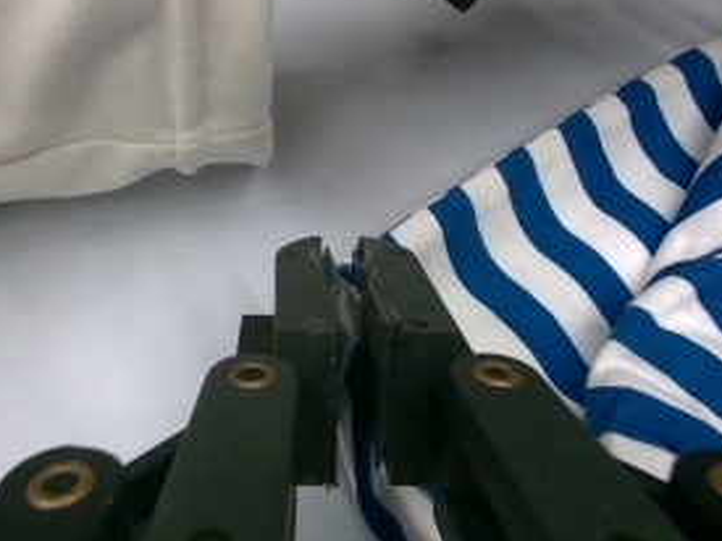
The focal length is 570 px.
> Given 0.1 meters, is pixel (403, 523) nearer the camera than that? True or false?
true
> Pixel (426, 466) — depth, in m? Reply in plain English.
Pixel (426, 466) sits 0.081 meters from the camera.
> Depth of pixel (523, 124) from the viewer, in m? Reply in plain English.
From the viewpoint of this photo, pixel (523, 124) is 0.152 meters away.
